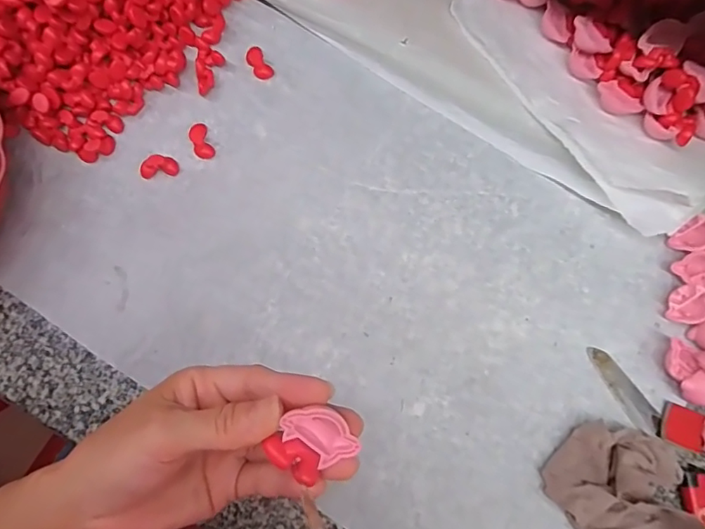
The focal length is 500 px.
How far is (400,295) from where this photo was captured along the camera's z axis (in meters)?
0.405

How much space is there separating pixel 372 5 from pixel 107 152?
0.841ft

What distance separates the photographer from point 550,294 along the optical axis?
417mm

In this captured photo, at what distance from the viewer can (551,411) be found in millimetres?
397

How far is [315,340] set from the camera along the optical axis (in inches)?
15.46

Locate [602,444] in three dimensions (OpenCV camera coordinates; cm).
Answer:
(18.0, 13.0, 38.2)

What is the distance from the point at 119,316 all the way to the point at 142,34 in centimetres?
23.7

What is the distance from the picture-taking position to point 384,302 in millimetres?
403

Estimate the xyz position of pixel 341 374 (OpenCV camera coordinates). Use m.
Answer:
(-0.009, 0.085, 0.389)

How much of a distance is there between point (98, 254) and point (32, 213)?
6.8 centimetres

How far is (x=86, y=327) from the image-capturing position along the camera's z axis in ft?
1.224

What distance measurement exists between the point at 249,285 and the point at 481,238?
194 millimetres

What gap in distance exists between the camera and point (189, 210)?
1.319 ft

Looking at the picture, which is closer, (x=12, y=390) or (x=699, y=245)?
(x=12, y=390)

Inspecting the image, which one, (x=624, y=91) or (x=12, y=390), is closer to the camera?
(x=12, y=390)

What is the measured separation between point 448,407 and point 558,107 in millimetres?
254

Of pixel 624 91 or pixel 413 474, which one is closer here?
pixel 413 474

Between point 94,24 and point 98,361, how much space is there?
0.917 feet

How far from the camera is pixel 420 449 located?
0.381 m

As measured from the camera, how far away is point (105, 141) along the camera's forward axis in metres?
0.400

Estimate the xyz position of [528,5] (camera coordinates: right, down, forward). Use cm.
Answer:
(14.7, -21.9, 44.1)
